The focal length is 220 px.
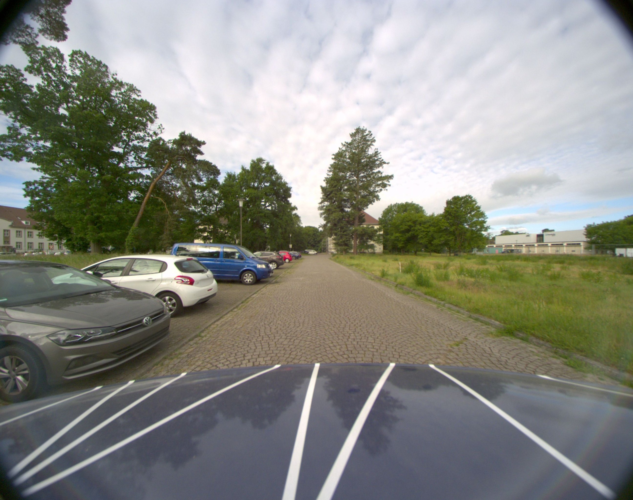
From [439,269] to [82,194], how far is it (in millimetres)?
41398

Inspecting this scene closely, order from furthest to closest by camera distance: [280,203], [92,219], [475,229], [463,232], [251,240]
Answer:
[280,203], [251,240], [463,232], [475,229], [92,219]

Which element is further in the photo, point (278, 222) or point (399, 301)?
point (278, 222)

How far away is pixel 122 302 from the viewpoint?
367 centimetres

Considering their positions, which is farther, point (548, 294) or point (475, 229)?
point (475, 229)

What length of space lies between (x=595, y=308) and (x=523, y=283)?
3.58 metres

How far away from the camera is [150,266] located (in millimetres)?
5358

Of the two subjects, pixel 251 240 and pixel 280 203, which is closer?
pixel 251 240

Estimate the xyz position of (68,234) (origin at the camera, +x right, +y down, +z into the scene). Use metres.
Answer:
(-52.36, -3.70, 46.62)

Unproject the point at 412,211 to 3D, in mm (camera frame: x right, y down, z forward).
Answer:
(29081, -12552, 68442)

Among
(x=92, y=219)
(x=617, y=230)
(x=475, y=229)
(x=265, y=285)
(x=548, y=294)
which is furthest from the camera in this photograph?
(x=617, y=230)

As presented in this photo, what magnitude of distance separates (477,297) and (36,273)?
1061cm

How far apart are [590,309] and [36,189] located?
3028 inches

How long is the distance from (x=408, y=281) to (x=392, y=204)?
71.4 m

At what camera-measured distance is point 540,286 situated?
935cm

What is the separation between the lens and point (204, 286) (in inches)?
235

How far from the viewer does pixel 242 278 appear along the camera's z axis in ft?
34.1

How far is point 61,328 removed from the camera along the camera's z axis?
2.57m

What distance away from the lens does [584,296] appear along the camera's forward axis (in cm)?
739

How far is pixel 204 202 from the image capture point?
4452 centimetres

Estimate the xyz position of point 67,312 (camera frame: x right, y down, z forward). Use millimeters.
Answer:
(-3323, 795, 2945)

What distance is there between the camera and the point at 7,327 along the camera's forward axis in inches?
93.9

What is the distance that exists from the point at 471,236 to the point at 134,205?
52.4 m
